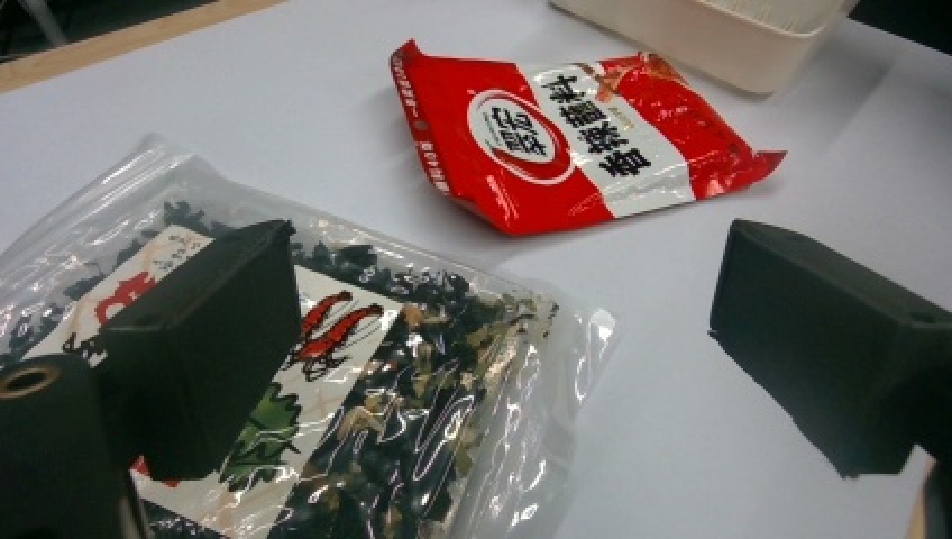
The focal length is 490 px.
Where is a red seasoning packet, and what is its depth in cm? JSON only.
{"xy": [569, 144], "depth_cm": 30.8}
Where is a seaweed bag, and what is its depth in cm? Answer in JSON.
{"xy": [405, 441], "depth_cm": 16.8}
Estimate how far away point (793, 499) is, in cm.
19.1
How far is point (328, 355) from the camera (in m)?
0.184
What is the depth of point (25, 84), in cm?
30.9
